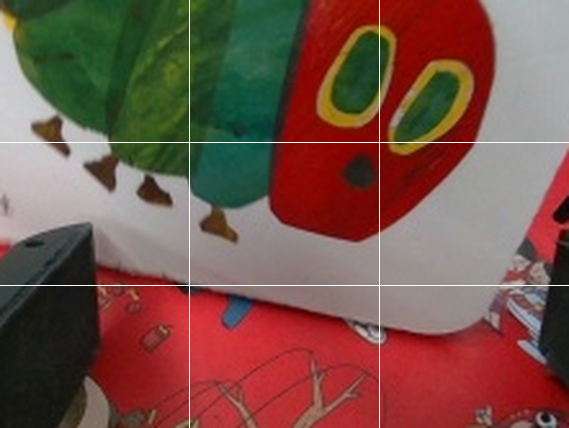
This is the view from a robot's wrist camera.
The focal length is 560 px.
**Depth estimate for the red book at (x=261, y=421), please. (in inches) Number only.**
3.7

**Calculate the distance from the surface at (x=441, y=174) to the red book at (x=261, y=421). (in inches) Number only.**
2.0

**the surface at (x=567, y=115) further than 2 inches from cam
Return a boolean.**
True

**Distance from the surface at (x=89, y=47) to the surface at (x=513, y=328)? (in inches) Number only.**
3.4

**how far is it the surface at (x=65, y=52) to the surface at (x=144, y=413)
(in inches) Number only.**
2.3

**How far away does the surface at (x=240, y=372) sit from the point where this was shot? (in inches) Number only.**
3.8

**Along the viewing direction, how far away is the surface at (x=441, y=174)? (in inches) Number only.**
3.5

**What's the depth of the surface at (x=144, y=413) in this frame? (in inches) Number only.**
3.6

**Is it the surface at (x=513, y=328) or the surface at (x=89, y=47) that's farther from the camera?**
surface at (x=513, y=328)

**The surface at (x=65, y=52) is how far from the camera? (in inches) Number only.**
3.3

